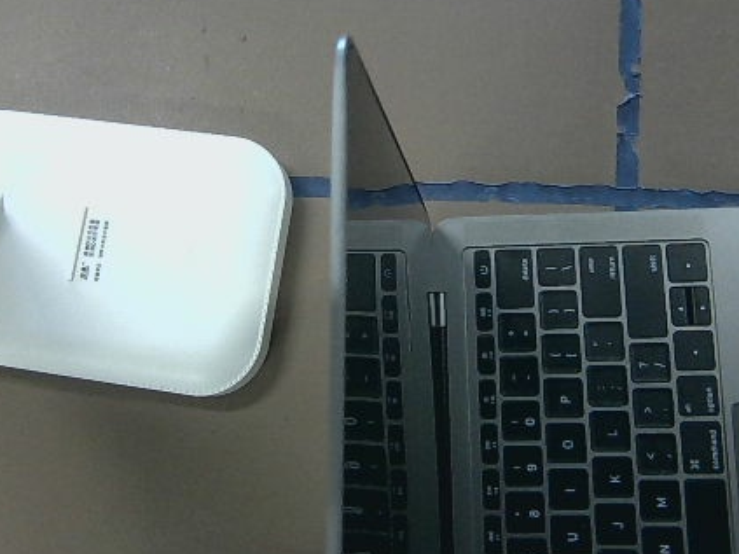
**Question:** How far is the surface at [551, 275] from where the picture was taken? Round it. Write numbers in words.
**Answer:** Thirty-six centimetres

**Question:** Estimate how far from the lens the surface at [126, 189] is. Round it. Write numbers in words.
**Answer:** Thirty-eight centimetres

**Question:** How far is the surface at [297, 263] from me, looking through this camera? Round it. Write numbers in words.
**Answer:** Thirty-eight centimetres

